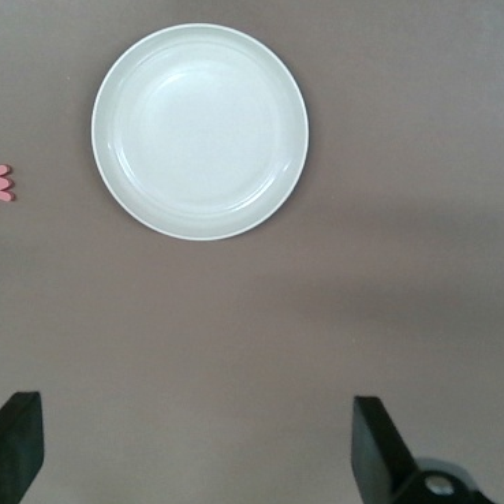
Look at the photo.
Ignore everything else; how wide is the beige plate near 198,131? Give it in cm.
20.0cm
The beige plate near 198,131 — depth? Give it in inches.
19.9in
